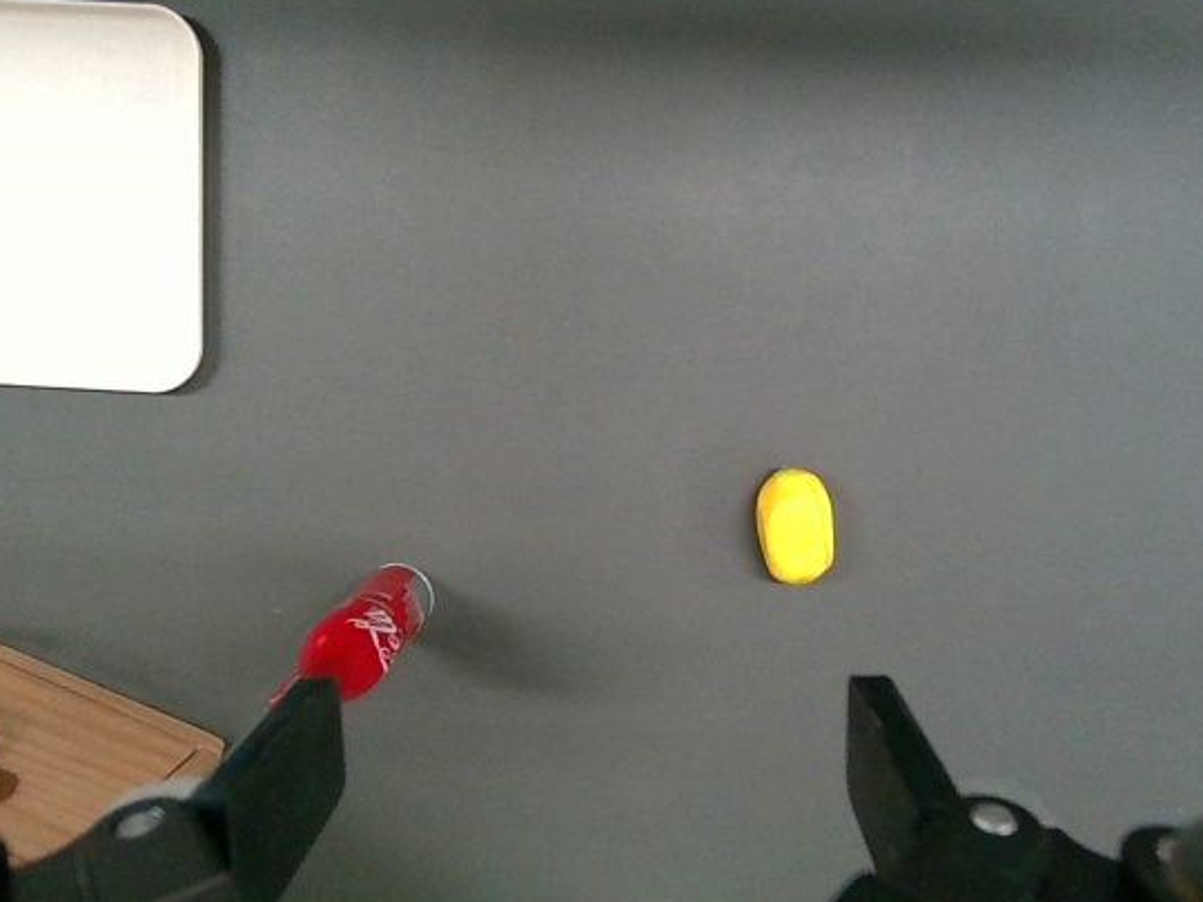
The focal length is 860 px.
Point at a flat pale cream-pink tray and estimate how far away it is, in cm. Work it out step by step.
Location: (50, 197)
Edge pixels: (60, 1), (60, 388)
Size in the image = 388 - 1 = 387 px
Physical size ~ 26.9 cm
Depth = focal length * physical size / size in the image = 860 * 26.9 / 387 = 59.8 cm
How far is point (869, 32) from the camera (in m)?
0.581
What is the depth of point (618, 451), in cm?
61.4
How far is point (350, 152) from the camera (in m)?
0.594
